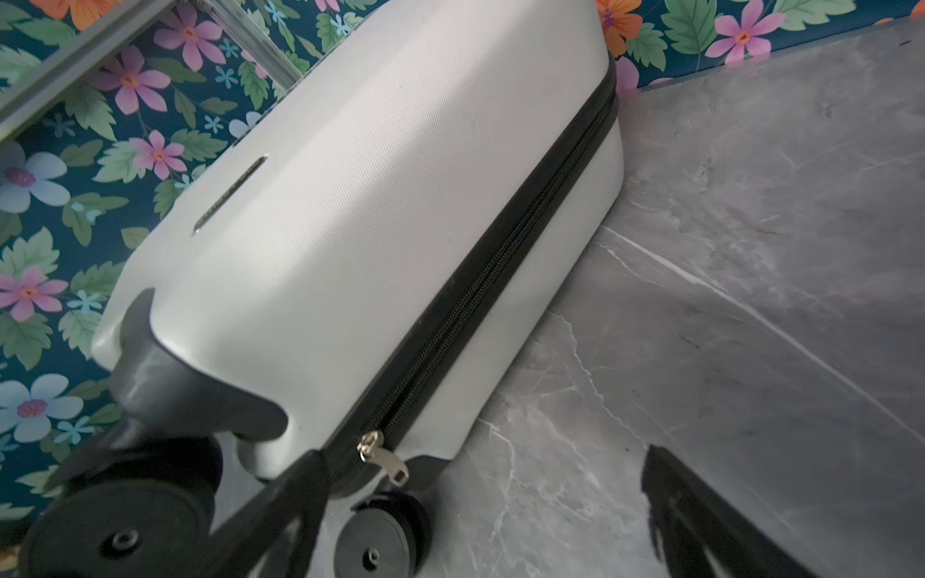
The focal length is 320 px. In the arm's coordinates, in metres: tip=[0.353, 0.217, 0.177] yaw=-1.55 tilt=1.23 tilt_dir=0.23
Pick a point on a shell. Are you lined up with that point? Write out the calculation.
Shell: at (350, 225)
Going straight down, the gripper lands at: (618, 521)
Offset right in the picture ≈ -0.045 m
Offset up in the picture ≈ 0.090 m
Picture right, in the arm's axes = (cos(yaw), sin(yaw)) = (cos(-1.55), sin(-1.55)) = (0.021, -1.000)
Picture up, in the arm's axes = (-sin(yaw), cos(yaw)) = (1.000, 0.021)
Move = offset right · picture right + offset up · picture up = -0.045 · (0.021, -1.000) + 0.090 · (1.000, 0.021) = (0.089, 0.047) m
Target = tip + move = (0.353, 0.217) + (0.089, 0.047) = (0.442, 0.264) m
Distance to move = √(0.089² + 0.047²) = 0.101 m
Lined up (within 0.02 m)? 0.101 ≥ 0.02, so no
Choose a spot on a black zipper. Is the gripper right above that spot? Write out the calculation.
Black zipper: at (500, 260)
Going straight down, the gripper lands at: (618, 521)
Offset right in the picture ≈ -0.013 m
Offset up in the picture ≈ 0.122 m
Picture right, in the arm's axes = (cos(yaw), sin(yaw)) = (cos(-1.55), sin(-1.55)) = (0.021, -1.000)
Picture up, in the arm's axes = (-sin(yaw), cos(yaw)) = (1.000, 0.021)
Move = offset right · picture right + offset up · picture up = -0.013 · (0.021, -1.000) + 0.122 · (1.000, 0.021) = (0.122, 0.016) m
Target = tip + move = (0.353, 0.217) + (0.122, 0.016) = (0.475, 0.233) m
Distance to move = √(0.122² + 0.016²) = 0.123 m
Lined up (within 0.02 m)? 0.123 ≥ 0.02, so no
